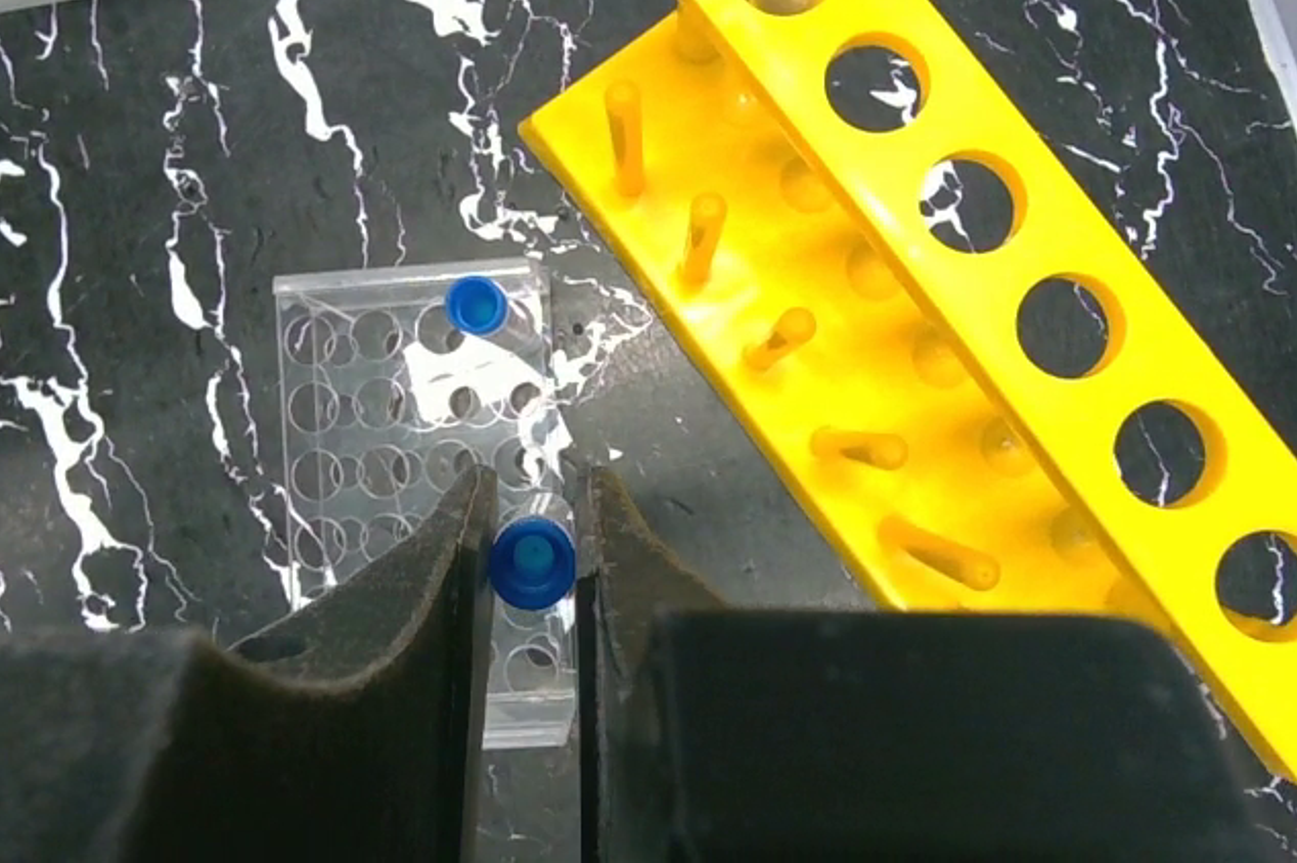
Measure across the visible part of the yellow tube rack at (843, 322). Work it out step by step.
True size ≈ 23.2 cm
Edge pixels: (675, 14), (1280, 771)
Apparent size = √((1280 − 675)² + (771 − 14)²) = 969 px
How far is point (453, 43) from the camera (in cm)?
28.5
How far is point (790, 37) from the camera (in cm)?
18.6
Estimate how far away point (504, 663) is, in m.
0.271
